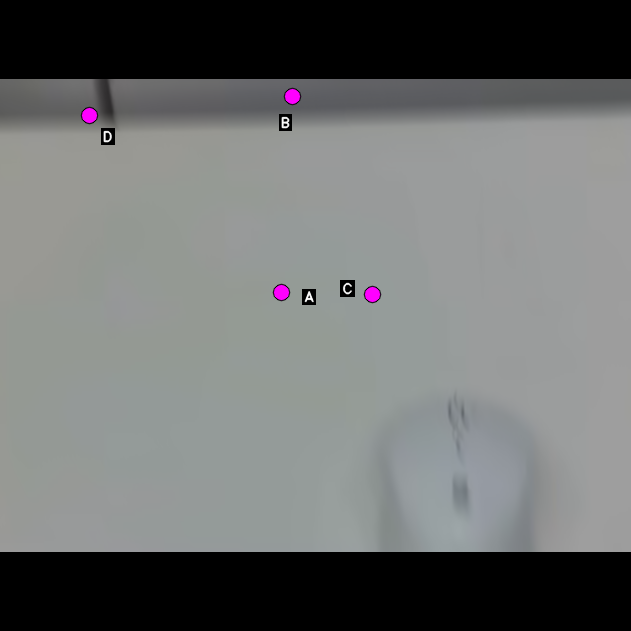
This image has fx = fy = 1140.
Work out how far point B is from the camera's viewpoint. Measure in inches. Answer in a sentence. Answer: I'd estimate 27.7 inches.
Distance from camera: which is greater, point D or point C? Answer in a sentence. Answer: Point D is deeper.
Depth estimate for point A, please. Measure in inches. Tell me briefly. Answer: Roughly 21.9 inches.
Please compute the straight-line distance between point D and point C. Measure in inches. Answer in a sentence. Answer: It comes to 9.7 inches.
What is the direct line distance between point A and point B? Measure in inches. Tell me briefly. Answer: roughly 7.5 inches
